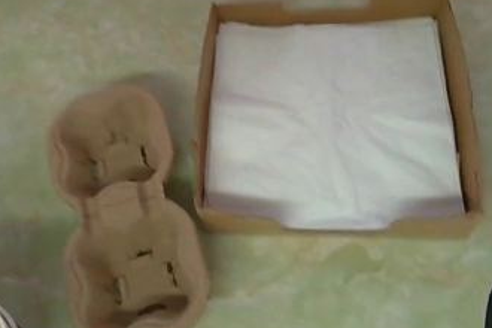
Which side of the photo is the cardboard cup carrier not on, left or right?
Right
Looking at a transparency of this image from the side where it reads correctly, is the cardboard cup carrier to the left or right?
Left
